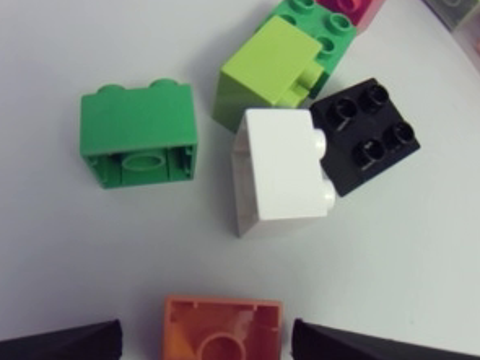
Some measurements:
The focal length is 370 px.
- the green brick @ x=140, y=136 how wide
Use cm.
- 3.1 centimeters
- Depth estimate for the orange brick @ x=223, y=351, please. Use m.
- 0.100 meters
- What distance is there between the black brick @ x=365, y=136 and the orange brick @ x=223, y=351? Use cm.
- 8.4 centimeters
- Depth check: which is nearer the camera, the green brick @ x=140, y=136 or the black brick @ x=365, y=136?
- The green brick
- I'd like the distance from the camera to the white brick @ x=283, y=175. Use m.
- 0.095 meters
